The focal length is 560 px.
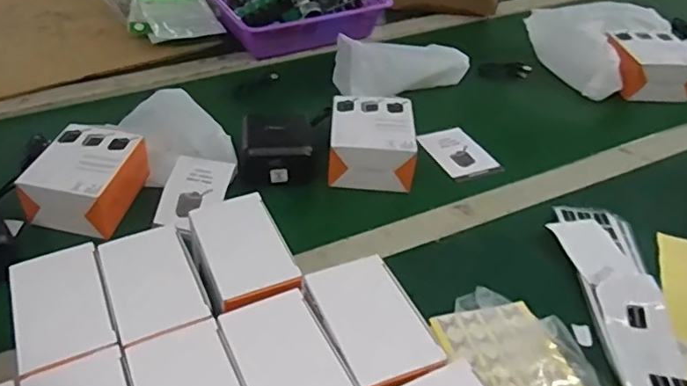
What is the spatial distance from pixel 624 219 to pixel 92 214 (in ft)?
1.907

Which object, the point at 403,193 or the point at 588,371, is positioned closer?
the point at 588,371

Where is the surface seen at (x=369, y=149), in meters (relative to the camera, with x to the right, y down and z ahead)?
(0.027, -0.052, 0.660)

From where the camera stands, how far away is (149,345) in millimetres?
370

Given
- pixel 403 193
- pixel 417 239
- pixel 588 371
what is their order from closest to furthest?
pixel 588 371 < pixel 417 239 < pixel 403 193

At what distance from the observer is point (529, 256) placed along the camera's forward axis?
2.009 feet

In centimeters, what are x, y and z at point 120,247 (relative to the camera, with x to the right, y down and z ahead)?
(-18.1, 4.4, 44.0)

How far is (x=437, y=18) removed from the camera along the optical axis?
109.2 centimetres

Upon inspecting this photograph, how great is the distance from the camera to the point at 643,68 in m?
0.878

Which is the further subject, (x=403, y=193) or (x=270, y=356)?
(x=403, y=193)

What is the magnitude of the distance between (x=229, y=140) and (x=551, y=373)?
1.311 ft

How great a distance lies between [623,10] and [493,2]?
211mm

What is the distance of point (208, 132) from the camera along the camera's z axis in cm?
66.2

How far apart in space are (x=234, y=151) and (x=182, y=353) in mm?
324

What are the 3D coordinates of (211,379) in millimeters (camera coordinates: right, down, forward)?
(-85, 117, 358)

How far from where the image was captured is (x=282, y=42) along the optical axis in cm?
89.6

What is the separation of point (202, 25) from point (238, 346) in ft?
2.228

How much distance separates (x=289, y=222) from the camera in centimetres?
70.8

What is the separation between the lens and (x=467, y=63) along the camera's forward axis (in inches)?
33.25

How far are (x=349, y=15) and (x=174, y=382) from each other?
71.1 cm

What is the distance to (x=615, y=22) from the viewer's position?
36.53 inches

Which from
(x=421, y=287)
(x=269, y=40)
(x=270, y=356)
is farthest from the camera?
(x=269, y=40)

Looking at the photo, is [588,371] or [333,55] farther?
[333,55]
